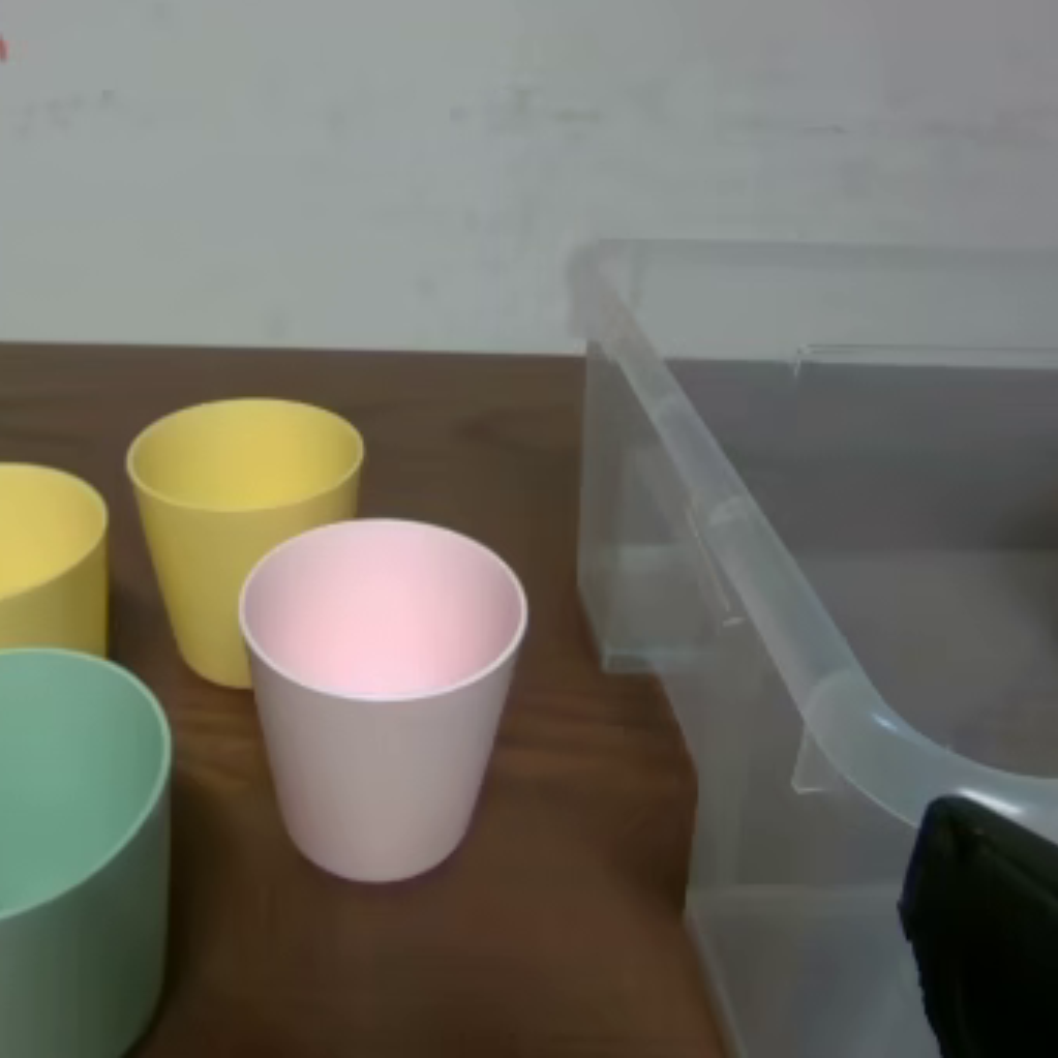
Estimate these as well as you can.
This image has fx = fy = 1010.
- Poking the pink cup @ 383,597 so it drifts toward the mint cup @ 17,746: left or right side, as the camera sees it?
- Right
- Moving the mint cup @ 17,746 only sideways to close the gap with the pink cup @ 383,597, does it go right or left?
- Right
